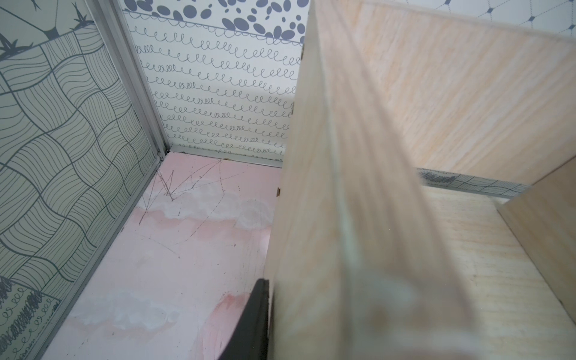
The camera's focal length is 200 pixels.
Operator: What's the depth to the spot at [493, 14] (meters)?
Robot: approx. 0.299 m
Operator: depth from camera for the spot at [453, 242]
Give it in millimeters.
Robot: approx. 164 mm
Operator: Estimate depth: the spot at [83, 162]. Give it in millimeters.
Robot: approx. 341 mm
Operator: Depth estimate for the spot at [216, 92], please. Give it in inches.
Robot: approx. 16.9 in
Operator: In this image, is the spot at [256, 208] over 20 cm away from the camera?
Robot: yes
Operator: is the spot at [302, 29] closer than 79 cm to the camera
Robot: yes
